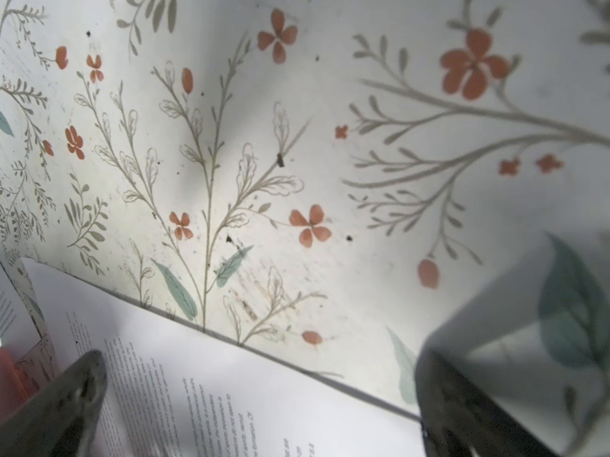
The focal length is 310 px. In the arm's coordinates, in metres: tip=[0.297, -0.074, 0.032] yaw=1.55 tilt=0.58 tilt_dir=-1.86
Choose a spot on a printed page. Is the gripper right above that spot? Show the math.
Printed page: at (206, 409)
Spot straight below the gripper: (298, 315)
Error right in the picture ≈ -0.053 m
Error up in the picture ≈ -0.083 m
Picture right, in the arm's axes = (cos(yaw), sin(yaw)) = (cos(1.55), sin(1.55)) = (0.021, 1.000)
Picture up, in the arm's axes = (-sin(yaw), cos(yaw)) = (-1.000, 0.021)
Move = error right × picture right + error up × picture up = -0.053 × (0.021, 1.000) + (-0.083) × (-1.000, 0.021) = (0.082, -0.055) m
Target = tip + move = (0.297, -0.074) + (0.082, -0.055) = (0.379, -0.129) m
Distance to move = √(0.082² + (-0.055)²) = 0.099 m
Lined up (within 0.02 m)? 0.099 ≥ 0.02, so no
